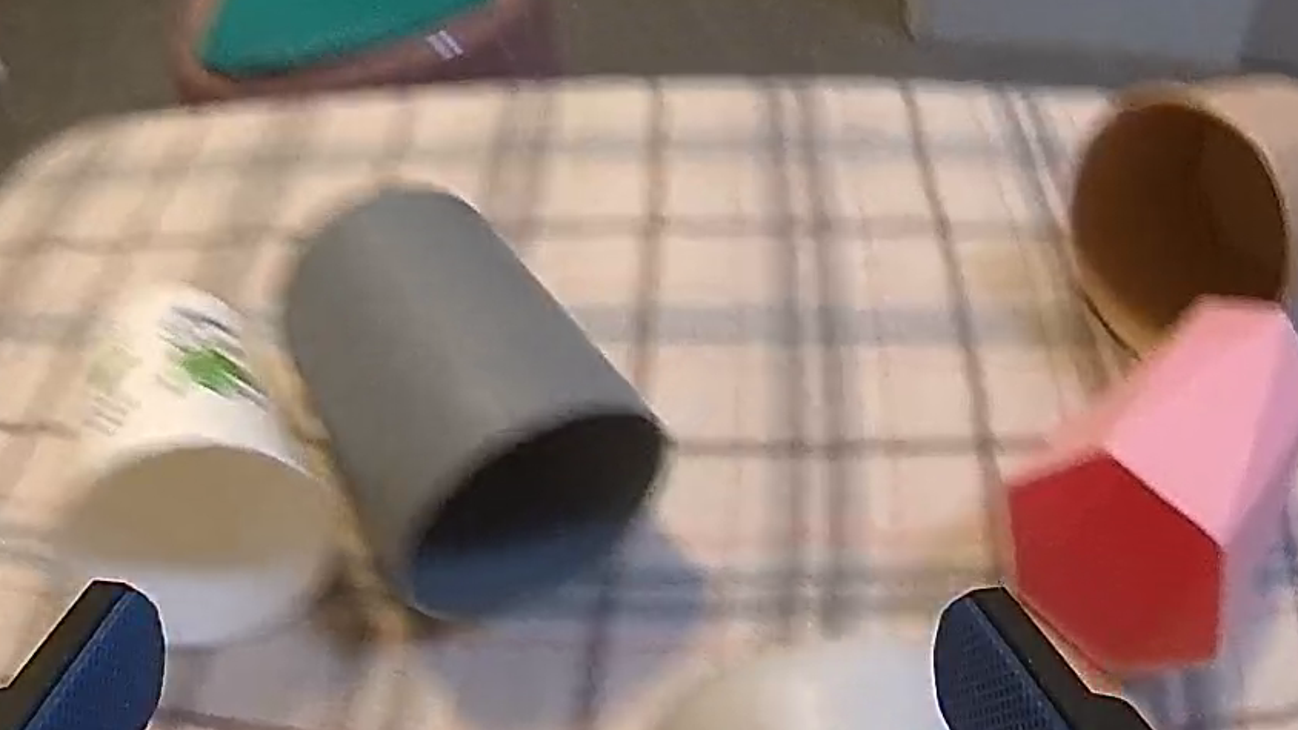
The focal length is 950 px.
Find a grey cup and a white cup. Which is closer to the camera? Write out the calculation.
Grey cup: at (506, 504), depth ~ 24.6 cm
White cup: at (199, 504), depth ~ 20.4 cm
Comparison: 20.4 < 24.6
Closer to the camera: white cup
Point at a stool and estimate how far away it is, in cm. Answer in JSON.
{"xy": [506, 39], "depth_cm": 55.2}
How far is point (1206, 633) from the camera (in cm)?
16.4
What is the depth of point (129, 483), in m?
0.193
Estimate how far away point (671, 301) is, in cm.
30.1
